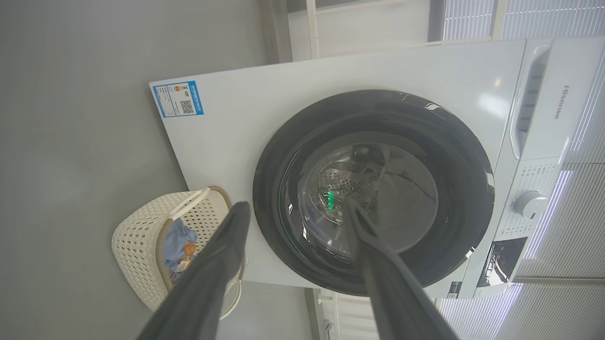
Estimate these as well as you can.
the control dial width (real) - 0.057 m
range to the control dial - 0.442 m
